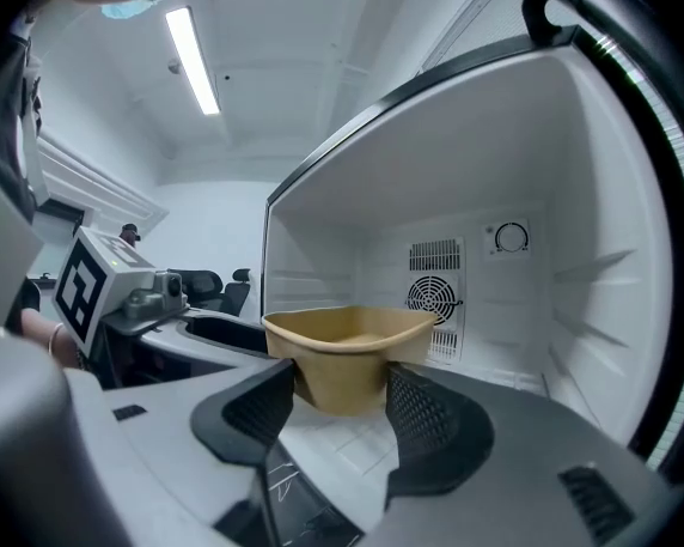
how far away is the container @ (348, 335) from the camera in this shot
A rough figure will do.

About 17 centimetres from the camera.

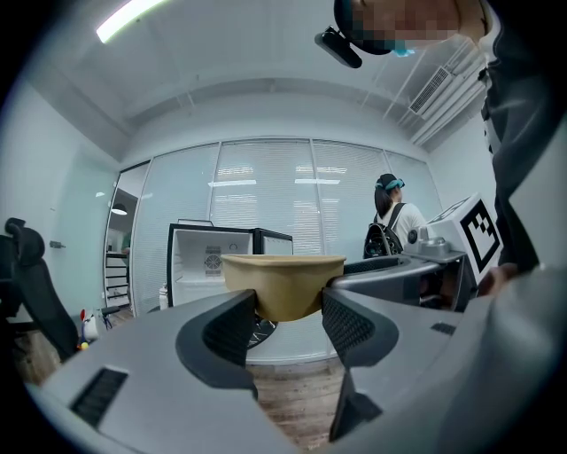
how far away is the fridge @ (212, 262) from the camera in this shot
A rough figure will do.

About 73 centimetres from the camera.

